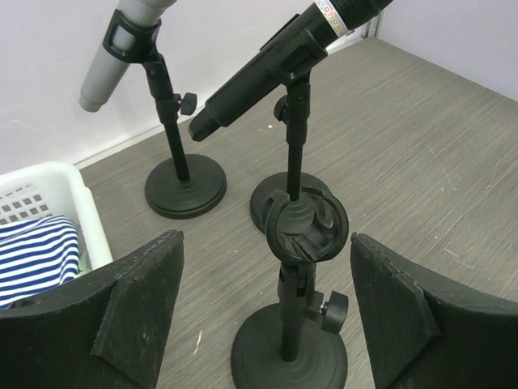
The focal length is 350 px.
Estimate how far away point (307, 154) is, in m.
0.537
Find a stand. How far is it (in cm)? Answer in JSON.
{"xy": [187, 180], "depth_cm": 47.5}
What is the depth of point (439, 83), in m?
0.664
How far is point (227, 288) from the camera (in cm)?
39.3
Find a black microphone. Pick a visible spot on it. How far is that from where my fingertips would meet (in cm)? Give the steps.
Where the fingertips would meet: pixel (265, 238), depth ≈ 14.9 cm
Black microphone: pixel (294, 50), depth ≈ 28.2 cm
Forward = object depth - fingertip depth = 28.2 - 14.9 = 13.3 cm
Right of the fingertips ≈ 2.1 cm
Down from the fingertips ≈ -13.6 cm
Straight-line distance = sqrt(forward^2 + right^2 + down^2) = sqrt(13.3^2 + 2.1^2 + (-13.6)^2) = 19.1 cm
